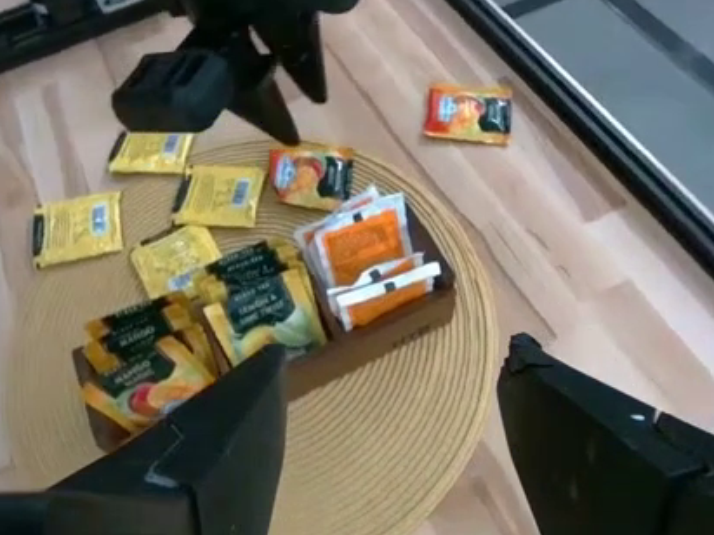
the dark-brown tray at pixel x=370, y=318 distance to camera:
0.361 m
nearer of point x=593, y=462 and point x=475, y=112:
Point x=593, y=462
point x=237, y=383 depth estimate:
0.086 m
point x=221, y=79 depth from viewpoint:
0.260 m
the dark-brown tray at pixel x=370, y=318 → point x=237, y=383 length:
0.277 m
